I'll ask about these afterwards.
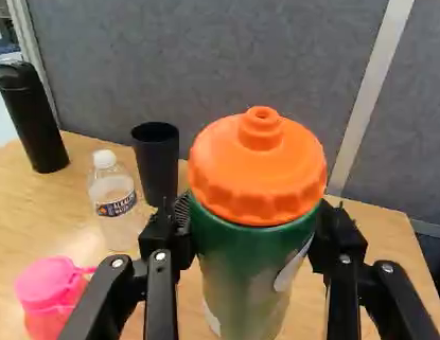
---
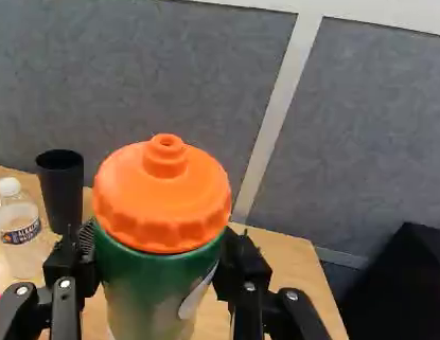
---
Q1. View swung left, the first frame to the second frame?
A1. no

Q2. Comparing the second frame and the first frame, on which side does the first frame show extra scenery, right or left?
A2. left

